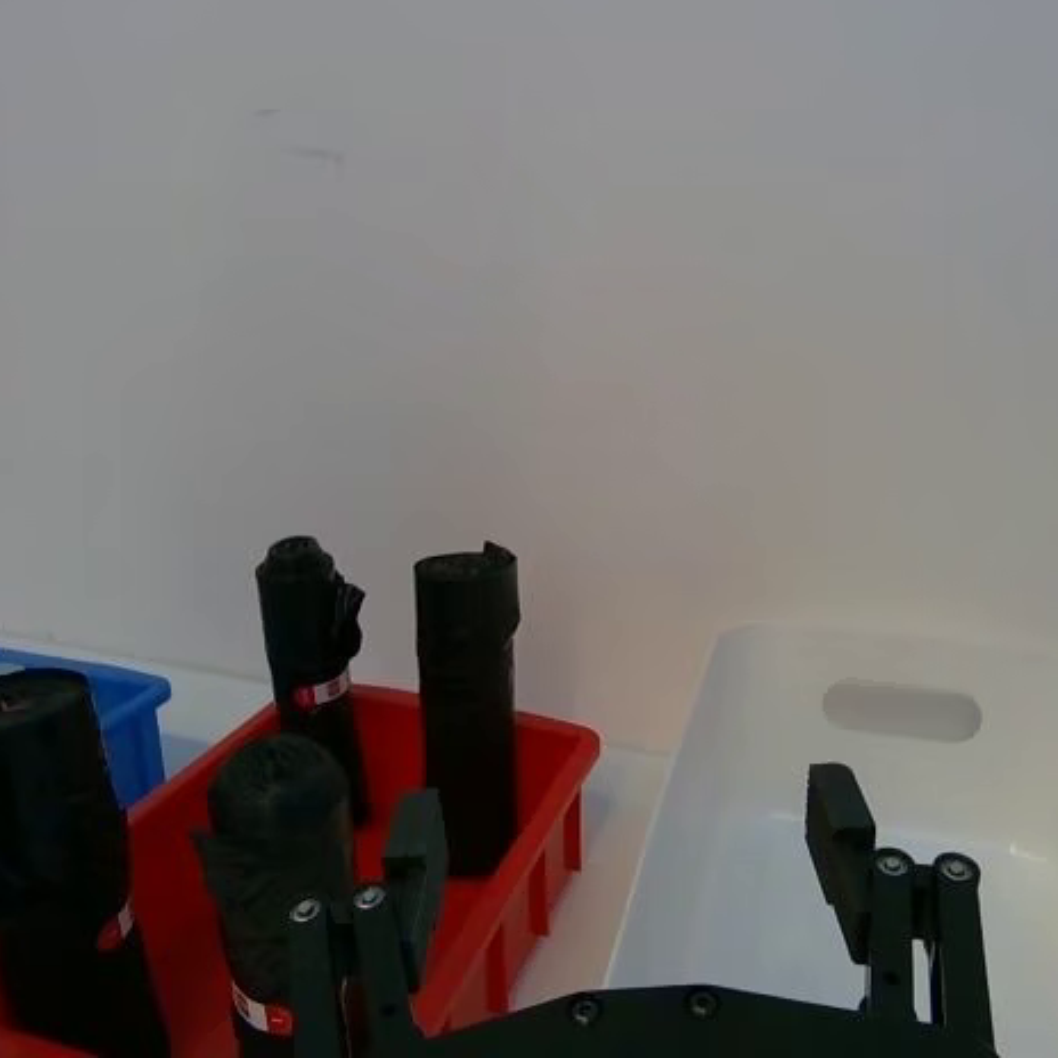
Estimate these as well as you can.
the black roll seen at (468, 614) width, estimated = 4 centimeters
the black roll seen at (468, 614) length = 16 centimeters
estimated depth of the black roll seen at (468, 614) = 41 centimeters
